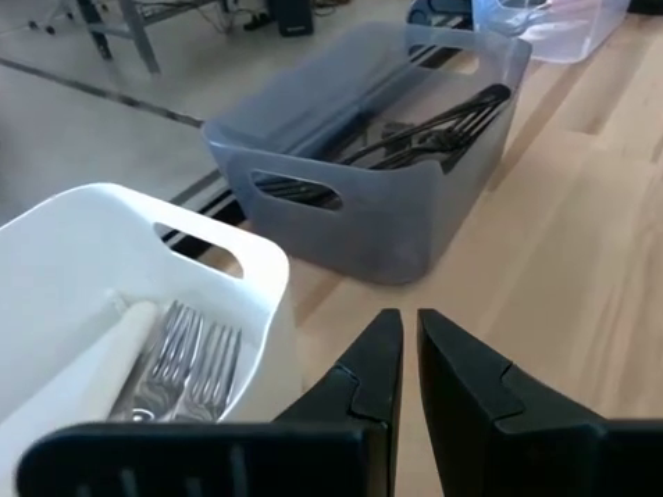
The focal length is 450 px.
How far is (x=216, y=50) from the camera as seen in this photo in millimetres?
3406

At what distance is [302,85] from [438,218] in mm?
156

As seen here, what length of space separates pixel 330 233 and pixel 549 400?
0.19 meters

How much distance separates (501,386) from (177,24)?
4347 mm

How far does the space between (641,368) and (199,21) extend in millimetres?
4297

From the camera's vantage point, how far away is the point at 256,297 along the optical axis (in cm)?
20.5

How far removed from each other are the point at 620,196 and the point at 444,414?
11.19 inches

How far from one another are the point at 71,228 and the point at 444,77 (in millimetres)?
283

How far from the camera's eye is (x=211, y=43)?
353.4 centimetres

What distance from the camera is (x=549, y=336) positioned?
0.22m

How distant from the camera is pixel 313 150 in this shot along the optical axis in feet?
1.16

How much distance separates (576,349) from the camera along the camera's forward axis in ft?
0.69

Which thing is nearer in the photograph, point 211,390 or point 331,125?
point 211,390

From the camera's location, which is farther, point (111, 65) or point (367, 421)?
point (111, 65)

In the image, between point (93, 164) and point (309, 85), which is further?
point (93, 164)

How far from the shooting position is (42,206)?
0.21 metres

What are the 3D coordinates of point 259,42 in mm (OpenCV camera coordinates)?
(-533, -1545, 3429)

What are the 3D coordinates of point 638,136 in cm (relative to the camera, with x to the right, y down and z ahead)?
(24.7, -9.0, 34.1)

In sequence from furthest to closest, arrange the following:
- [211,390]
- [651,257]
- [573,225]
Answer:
[573,225], [651,257], [211,390]

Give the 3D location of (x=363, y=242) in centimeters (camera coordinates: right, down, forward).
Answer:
(1.7, -0.3, 23.7)

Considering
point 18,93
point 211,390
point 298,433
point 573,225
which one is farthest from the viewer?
point 18,93

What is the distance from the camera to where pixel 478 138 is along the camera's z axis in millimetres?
258

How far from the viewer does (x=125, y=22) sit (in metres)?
3.23
